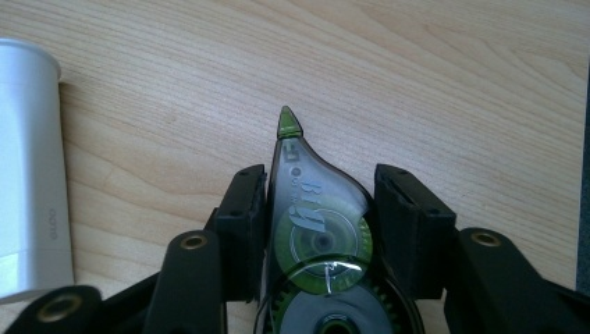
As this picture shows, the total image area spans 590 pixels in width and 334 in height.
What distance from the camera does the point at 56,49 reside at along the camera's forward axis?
137mm

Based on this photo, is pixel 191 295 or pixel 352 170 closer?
pixel 191 295

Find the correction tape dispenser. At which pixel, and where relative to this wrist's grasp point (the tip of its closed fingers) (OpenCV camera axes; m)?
(316, 230), offset (-0.003, 0.010, -0.031)

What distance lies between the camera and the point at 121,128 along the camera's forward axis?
0.12m

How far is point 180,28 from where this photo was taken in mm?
141

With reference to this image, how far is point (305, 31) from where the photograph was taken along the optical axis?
14.0 cm

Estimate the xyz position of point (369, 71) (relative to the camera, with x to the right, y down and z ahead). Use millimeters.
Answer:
(33, -42, 133)

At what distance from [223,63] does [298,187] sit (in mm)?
79

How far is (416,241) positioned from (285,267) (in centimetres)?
3.3

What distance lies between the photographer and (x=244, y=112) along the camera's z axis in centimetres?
12.6

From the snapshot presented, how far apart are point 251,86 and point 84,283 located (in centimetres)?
9.6

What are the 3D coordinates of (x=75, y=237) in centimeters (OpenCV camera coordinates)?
(-7.9, 2.6, 10.9)

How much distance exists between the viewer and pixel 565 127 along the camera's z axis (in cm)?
12.3

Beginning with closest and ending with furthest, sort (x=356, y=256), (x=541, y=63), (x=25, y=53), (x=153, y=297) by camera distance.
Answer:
(x=153, y=297)
(x=356, y=256)
(x=25, y=53)
(x=541, y=63)

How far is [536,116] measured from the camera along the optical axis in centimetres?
12.5

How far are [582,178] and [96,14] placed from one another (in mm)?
222

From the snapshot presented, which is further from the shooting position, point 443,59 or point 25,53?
point 443,59

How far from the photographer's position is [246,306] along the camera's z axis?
8.3cm
